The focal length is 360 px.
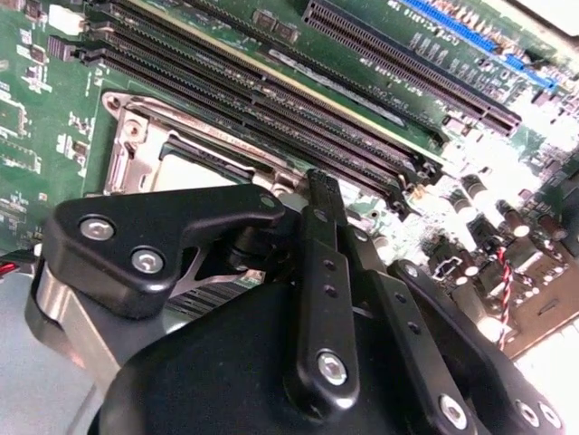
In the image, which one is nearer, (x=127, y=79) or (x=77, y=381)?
(x=127, y=79)

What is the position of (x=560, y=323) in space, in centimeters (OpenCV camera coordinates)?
(11.6, 4.6, 15.1)

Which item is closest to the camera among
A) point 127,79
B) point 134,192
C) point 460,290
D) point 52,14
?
point 52,14

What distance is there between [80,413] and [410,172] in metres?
0.187

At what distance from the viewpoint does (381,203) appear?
6.59 inches

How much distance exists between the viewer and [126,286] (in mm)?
67

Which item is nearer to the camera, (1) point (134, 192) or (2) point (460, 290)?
(1) point (134, 192)

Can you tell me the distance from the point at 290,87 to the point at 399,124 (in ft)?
0.139

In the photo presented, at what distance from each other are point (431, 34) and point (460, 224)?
0.285ft

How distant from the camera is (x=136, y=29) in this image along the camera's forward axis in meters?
0.131

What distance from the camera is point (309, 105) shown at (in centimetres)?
13.9

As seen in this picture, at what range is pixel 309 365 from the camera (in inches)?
2.46

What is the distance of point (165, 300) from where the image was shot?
2.89 inches

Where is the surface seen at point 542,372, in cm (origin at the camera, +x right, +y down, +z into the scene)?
(11.1, 6.8, 15.5)

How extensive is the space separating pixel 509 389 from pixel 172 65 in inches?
5.77

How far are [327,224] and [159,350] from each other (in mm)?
67

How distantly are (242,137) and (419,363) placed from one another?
11.3cm

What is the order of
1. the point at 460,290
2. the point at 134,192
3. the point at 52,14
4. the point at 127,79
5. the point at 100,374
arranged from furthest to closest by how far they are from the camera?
the point at 460,290, the point at 134,192, the point at 127,79, the point at 52,14, the point at 100,374

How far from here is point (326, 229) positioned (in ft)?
0.369

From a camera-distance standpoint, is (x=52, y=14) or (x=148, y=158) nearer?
(x=52, y=14)

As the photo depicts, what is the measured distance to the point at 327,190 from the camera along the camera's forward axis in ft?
0.466

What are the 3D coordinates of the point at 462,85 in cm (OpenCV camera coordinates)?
(6.3, -4.7, 12.9)

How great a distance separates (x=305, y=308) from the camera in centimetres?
7.6
